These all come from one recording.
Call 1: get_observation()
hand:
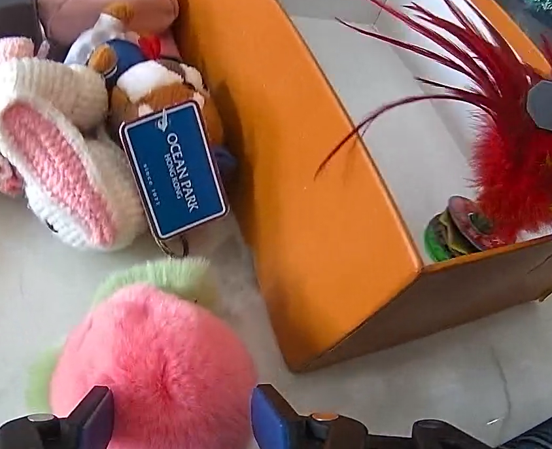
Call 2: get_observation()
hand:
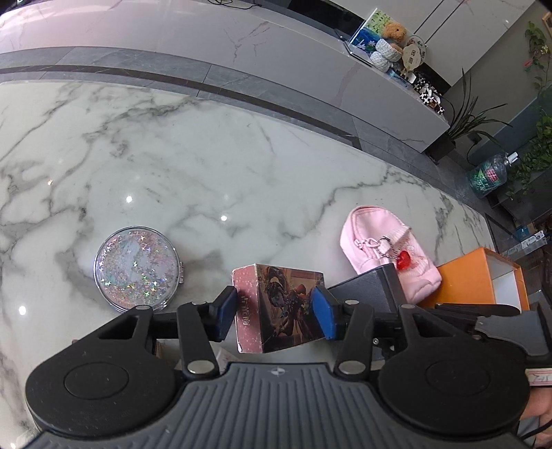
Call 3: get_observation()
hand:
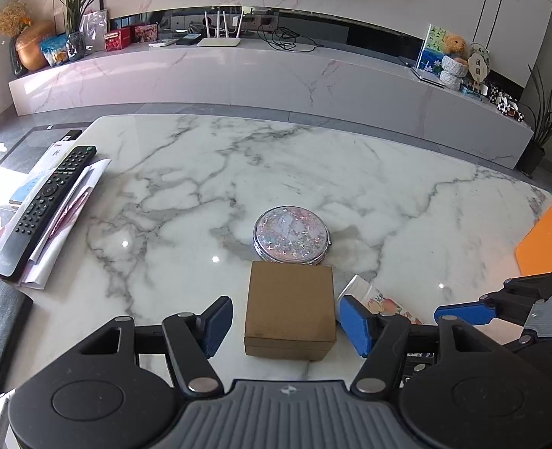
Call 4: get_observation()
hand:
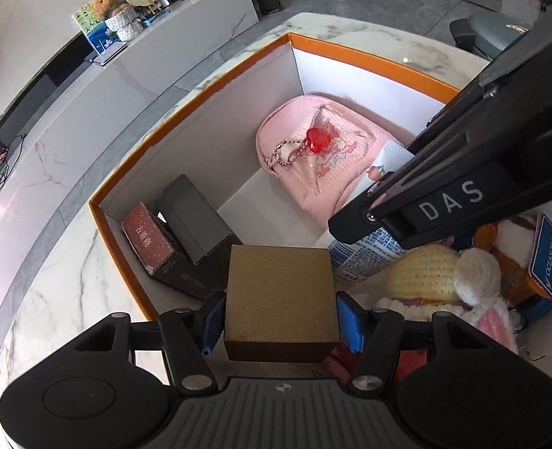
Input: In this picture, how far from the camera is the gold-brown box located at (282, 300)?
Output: Depth: 0.137 meters.
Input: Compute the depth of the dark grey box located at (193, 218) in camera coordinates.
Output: Close to 0.194 meters.
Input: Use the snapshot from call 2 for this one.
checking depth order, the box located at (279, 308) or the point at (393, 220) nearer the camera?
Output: The nearer one is the box located at (279, 308).
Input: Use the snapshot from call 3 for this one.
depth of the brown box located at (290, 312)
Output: Depth: 0.179 meters.
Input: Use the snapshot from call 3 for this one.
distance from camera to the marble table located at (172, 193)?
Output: It's 0.308 meters away.
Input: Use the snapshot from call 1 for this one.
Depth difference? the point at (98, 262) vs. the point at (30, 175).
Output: Something like 0.047 meters.
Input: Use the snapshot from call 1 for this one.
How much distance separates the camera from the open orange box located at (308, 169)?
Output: Depth: 0.199 meters.
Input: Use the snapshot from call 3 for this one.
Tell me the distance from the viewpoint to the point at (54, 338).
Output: The depth is 0.181 meters.
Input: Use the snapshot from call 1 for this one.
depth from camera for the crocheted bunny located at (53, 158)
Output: I'd say 0.192 meters.
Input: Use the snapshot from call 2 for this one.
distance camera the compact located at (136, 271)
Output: Close to 0.173 meters.
